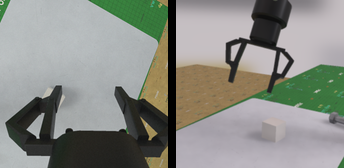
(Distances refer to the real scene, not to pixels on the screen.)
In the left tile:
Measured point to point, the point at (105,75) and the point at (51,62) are 121 millimeters apart.
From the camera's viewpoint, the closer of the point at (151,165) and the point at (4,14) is the point at (4,14).
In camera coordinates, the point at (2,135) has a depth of 253 millimeters.
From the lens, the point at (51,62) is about 269 millimeters away.
